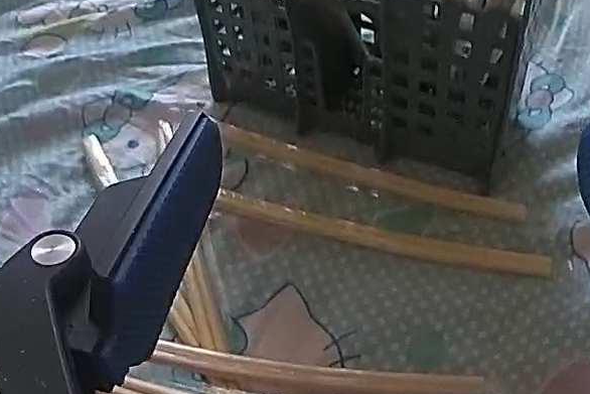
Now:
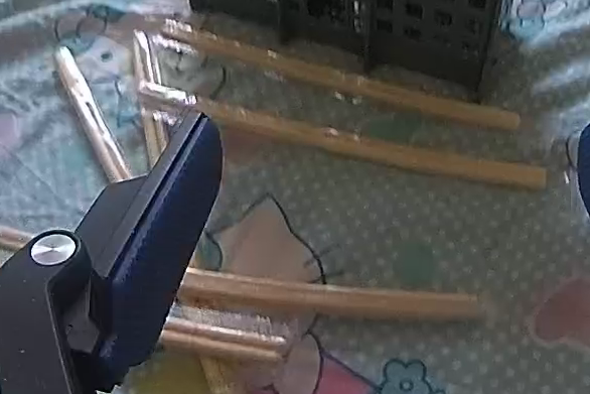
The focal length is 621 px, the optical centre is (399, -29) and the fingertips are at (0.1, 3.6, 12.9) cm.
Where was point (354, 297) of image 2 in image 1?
[370, 379]
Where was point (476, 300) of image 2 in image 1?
[483, 380]
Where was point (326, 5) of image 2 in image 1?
[343, 98]
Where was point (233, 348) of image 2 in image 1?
out of view
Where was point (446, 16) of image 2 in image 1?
[457, 116]
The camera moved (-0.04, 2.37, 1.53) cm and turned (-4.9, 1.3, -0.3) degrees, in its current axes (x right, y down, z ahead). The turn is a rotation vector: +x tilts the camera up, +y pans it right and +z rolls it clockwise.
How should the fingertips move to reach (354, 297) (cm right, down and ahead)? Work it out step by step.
Same point in image 1: (370, 379)
Lens distortion: too large to triangulate
Estimated depth ≈ 20.2 cm
Right of the camera ≈ -1.6 cm
Down from the camera ≈ 11.8 cm
Offset = (right, down, depth) - fingertips = (-1.6, 11.8, 20.2) - (0.1, 3.6, 12.9) = (-1.7, 8.2, 7.3) cm
Would closing now pinch that exact spot? no
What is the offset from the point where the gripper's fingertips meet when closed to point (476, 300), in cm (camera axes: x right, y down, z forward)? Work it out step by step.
Same point in image 1: (483, 380)
Lens distortion: too large to triangulate
Estimated depth ≈ 20.3 cm
Right of the camera ≈ 2.8 cm
Down from the camera ≈ 12.0 cm
Offset = (right, down, depth) - fingertips = (2.8, 12.0, 20.3) - (0.1, 3.6, 12.9) = (2.7, 8.4, 7.4) cm
Would closing now pinch that exact spot? no
